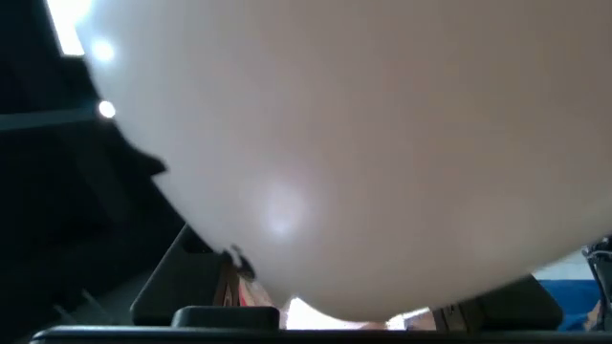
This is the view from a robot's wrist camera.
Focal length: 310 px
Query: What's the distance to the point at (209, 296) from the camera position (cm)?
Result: 7.0 cm
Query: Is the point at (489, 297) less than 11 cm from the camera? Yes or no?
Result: yes
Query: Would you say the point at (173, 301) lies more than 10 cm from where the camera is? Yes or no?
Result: no
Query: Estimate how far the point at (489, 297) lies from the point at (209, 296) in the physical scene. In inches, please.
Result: 2.5 in
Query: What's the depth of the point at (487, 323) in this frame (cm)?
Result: 6.5 cm
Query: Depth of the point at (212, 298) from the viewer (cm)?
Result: 7.0 cm
